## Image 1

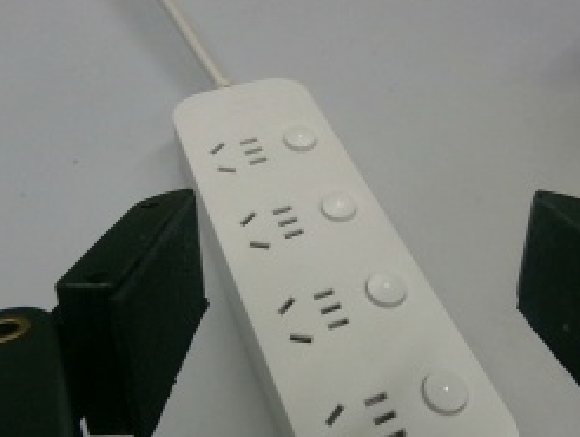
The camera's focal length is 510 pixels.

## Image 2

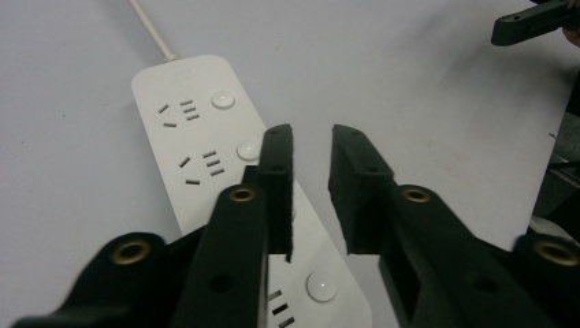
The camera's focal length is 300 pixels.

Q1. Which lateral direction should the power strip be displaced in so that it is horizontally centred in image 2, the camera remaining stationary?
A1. Right

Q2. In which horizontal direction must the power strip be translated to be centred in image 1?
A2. Left

